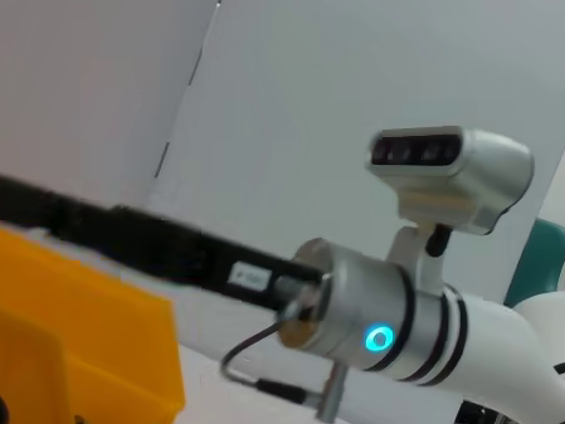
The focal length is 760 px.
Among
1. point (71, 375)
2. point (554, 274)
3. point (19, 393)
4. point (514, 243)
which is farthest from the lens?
point (554, 274)

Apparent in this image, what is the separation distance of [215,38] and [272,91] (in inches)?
3.42

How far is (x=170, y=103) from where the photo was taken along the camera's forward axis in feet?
2.725

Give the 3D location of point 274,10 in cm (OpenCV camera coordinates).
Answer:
(-0.8, -21.7, 82.3)

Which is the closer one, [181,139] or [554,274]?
[181,139]

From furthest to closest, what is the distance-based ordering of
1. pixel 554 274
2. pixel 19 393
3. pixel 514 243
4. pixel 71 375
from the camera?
pixel 554 274, pixel 514 243, pixel 71 375, pixel 19 393

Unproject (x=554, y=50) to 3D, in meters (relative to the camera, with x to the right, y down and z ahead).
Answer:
(0.268, -0.159, 0.749)

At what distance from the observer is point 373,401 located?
2.631 ft

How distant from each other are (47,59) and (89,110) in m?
0.089

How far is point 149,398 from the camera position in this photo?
20.41 inches

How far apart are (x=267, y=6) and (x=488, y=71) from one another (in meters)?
0.245

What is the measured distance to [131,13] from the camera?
68.9 cm

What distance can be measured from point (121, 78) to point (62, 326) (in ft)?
0.895

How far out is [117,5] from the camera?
665 mm

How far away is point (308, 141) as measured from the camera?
81.6 cm

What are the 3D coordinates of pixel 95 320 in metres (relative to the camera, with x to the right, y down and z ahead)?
(-0.127, 0.074, 0.531)

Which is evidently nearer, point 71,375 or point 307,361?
point 71,375

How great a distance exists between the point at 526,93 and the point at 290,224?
0.278 m

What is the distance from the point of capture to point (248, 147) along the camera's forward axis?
83.4 cm

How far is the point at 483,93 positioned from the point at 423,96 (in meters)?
0.060

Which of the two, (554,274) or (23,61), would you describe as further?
(554,274)

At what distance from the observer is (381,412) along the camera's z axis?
2.623 ft

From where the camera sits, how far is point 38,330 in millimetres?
398
